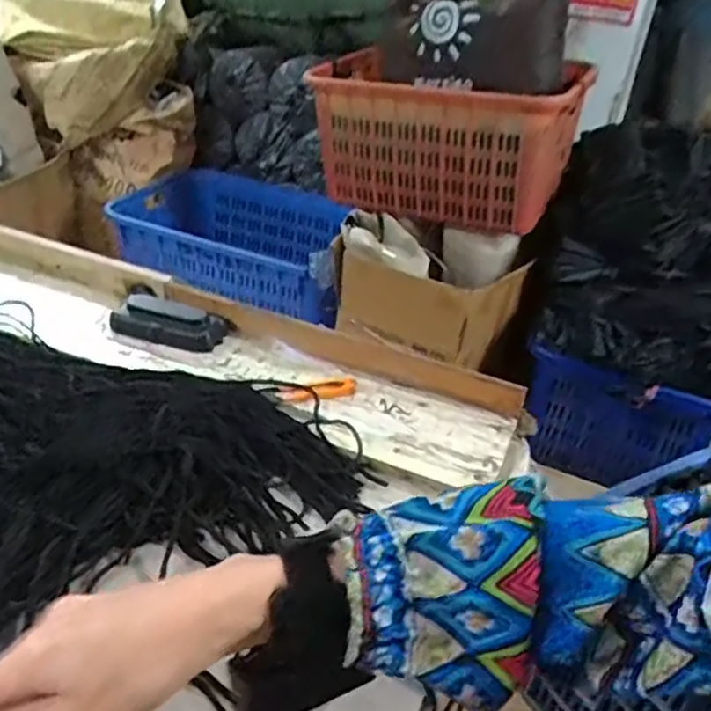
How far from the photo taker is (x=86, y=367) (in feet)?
1.993

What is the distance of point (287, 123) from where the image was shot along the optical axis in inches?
74.10

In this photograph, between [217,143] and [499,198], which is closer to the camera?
[499,198]

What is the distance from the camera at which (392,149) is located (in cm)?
143.8

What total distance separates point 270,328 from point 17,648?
1.324ft

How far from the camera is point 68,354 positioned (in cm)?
62.8

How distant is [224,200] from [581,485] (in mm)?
1288

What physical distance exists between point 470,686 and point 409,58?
4.497 feet

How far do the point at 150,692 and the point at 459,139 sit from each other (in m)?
1.226

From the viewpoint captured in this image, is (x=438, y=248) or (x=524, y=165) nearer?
(x=524, y=165)

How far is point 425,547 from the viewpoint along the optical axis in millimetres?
308

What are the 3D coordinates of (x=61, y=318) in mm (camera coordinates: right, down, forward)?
(-284, -35, 664)

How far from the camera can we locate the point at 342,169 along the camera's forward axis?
1.521 metres

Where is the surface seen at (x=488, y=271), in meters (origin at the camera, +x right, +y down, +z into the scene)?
(0.305, -0.192, 1.576)

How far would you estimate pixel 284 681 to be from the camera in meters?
0.321

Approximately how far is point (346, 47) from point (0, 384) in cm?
154.8

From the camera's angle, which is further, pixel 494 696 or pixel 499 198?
pixel 499 198

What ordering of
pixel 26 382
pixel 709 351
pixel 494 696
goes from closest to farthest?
pixel 494 696 < pixel 26 382 < pixel 709 351

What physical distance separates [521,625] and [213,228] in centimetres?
194.0

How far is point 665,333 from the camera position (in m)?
1.411

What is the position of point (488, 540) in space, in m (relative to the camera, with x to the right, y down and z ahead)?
(0.058, 0.081, 0.301)

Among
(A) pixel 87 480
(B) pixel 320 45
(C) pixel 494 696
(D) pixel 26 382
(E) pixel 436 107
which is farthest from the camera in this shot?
(B) pixel 320 45

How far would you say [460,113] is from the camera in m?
1.303
